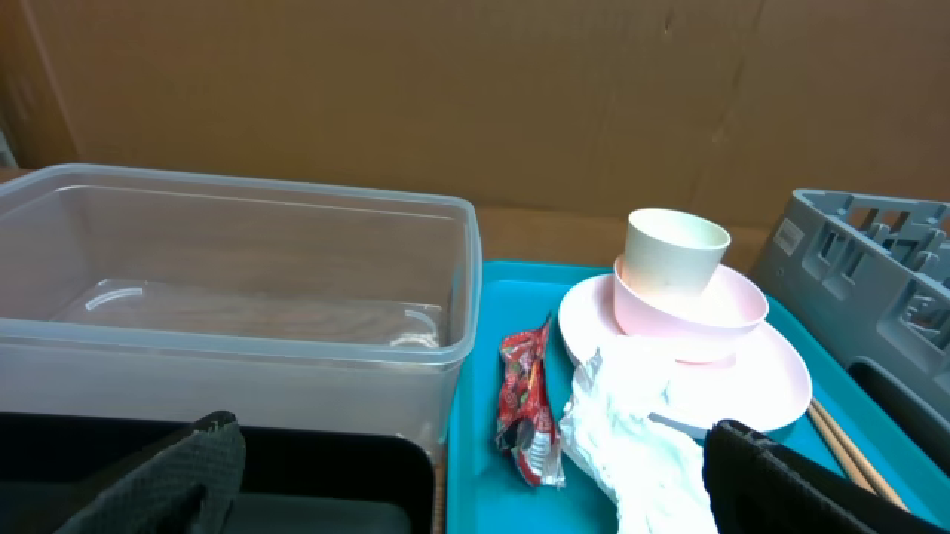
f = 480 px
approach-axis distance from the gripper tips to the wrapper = 0.151 m.
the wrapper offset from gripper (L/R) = 0.028 m right.
